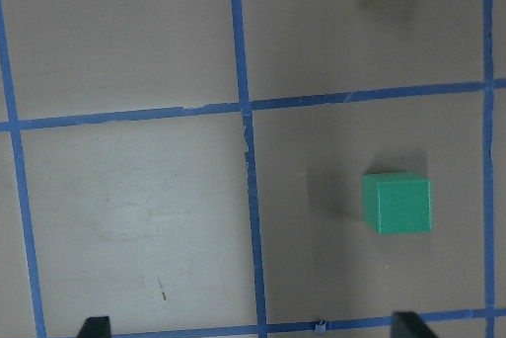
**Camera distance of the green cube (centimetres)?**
41.7 centimetres.

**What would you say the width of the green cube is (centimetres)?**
6.1 centimetres.

